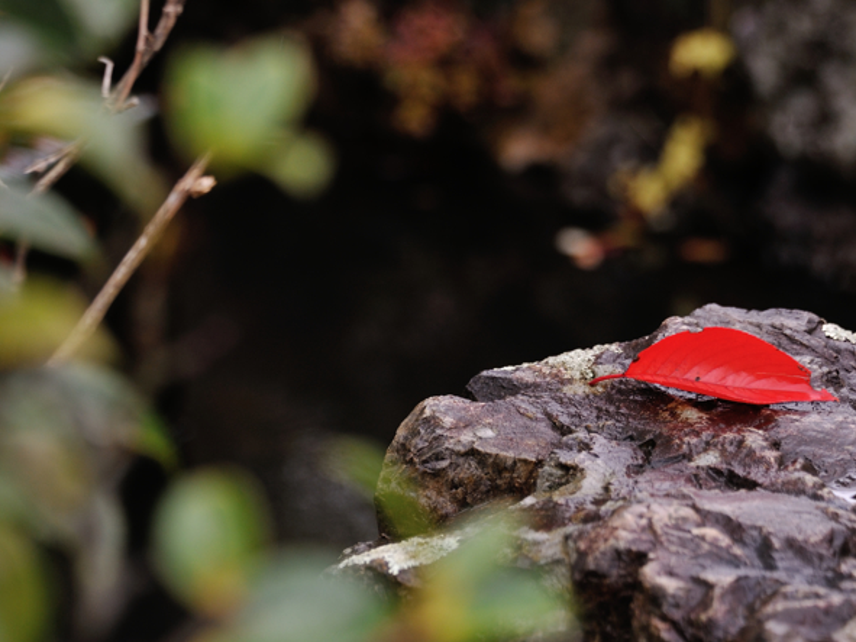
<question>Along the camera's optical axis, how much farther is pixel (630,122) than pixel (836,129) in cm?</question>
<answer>roughly 19.9 cm</answer>
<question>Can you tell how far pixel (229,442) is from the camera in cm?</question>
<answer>roughly 82.9 cm</answer>
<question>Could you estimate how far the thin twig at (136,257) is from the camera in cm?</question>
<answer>roughly 30.0 cm</answer>
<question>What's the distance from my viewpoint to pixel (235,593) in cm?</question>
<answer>roughly 18.4 cm</answer>
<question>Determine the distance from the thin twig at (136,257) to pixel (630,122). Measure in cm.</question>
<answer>roughly 90.2 cm</answer>
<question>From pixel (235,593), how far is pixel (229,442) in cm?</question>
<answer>roughly 65.7 cm</answer>
